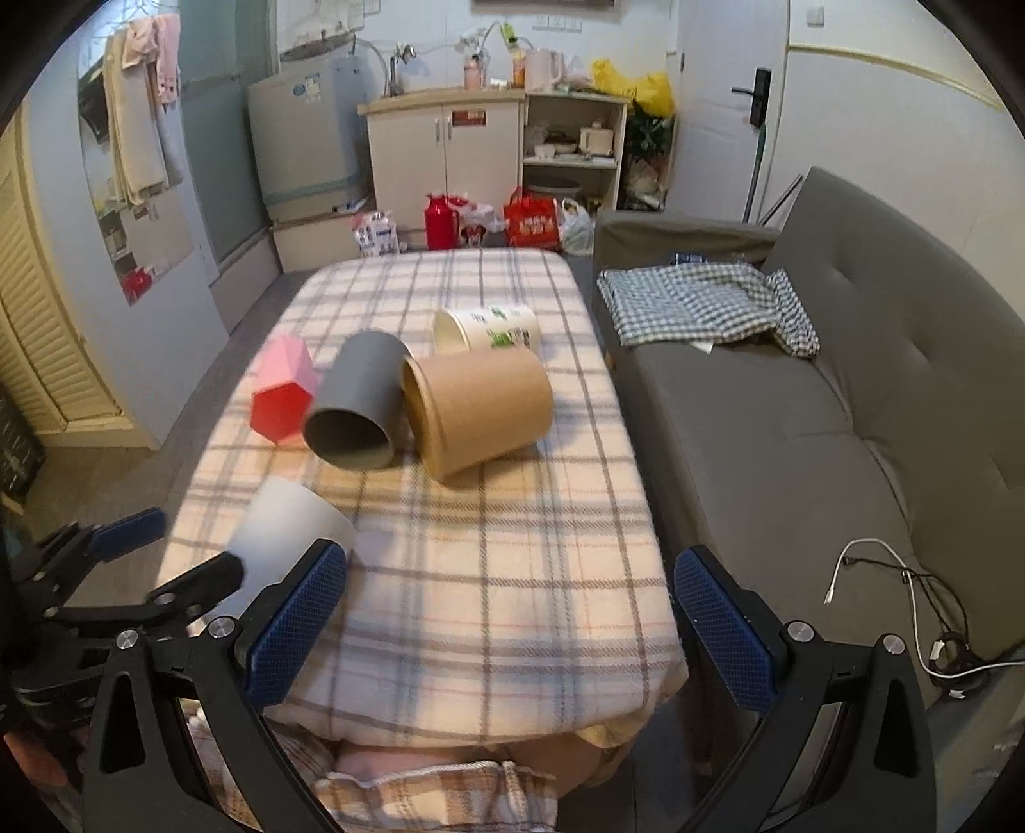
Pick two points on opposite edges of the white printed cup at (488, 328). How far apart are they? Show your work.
Real size ≈ 9.6 cm
Edges: (433, 329), (539, 328)
Size in pixels = √((539 − 433)² + (329 − 328)²) = 106 px
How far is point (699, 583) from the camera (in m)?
0.090
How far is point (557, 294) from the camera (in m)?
0.473
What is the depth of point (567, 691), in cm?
18.9
